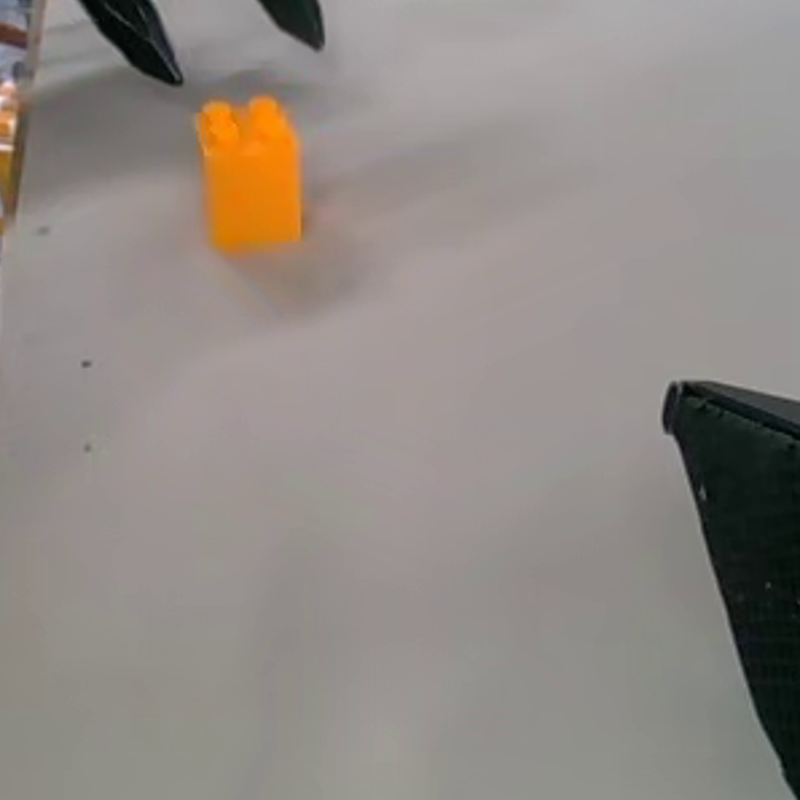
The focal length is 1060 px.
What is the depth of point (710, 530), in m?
0.098
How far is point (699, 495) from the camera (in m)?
0.099
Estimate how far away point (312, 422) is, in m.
0.282
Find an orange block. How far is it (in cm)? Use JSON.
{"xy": [251, 148], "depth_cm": 33.4}
